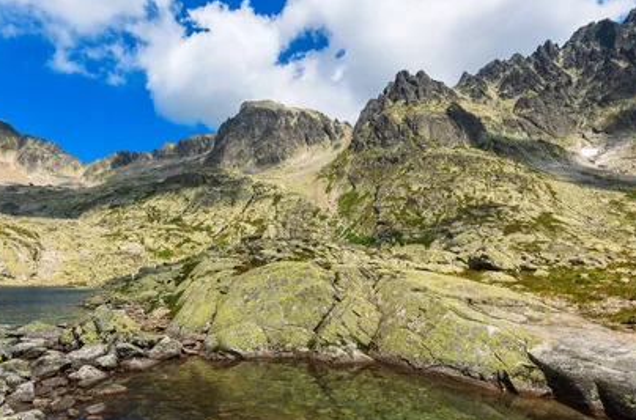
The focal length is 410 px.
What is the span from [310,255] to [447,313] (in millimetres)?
39526

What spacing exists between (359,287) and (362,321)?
476 centimetres

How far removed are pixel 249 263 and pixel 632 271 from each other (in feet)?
172

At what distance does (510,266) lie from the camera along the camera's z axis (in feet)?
200

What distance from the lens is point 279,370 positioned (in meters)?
31.0

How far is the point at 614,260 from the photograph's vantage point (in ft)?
256

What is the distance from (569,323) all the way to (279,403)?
24.5 m

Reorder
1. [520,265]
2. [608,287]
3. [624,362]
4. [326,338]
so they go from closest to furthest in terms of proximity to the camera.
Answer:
1. [624,362]
2. [326,338]
3. [608,287]
4. [520,265]

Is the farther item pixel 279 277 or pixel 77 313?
pixel 77 313

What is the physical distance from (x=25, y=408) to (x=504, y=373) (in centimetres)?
2931

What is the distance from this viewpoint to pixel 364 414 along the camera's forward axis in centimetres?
2243

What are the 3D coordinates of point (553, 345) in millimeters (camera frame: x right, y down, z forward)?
(15658, 9197, 27935)

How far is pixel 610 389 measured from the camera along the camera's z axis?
74.9ft

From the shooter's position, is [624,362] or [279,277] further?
[279,277]

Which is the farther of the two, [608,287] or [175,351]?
[608,287]

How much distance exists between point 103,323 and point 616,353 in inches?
1633

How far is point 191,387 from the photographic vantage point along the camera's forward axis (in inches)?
1048

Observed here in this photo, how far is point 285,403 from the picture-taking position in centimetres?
2383

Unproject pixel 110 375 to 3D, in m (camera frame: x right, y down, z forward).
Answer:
(-15.38, 12.34, 29.19)

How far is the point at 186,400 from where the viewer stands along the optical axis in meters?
24.2

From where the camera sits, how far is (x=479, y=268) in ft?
203

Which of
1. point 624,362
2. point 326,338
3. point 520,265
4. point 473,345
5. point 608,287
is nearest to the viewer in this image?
point 624,362

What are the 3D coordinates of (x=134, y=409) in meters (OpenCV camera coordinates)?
(-10.51, 11.49, 22.45)
